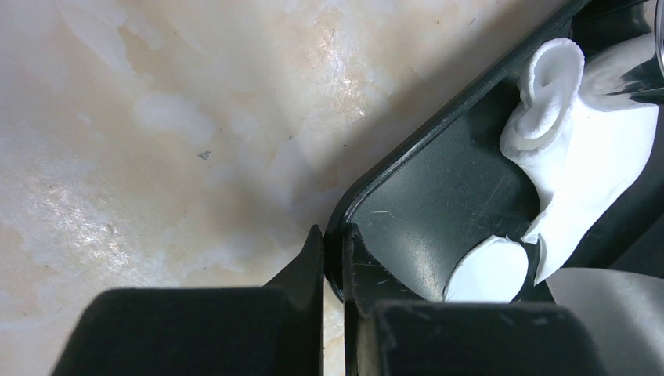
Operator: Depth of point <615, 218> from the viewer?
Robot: 24.9 cm
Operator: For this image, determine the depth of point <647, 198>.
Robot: 25.5 cm
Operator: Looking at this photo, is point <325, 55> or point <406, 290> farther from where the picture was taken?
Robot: point <325, 55>
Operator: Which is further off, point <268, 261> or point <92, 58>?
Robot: point <268, 261>
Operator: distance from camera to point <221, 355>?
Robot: 3.1 cm
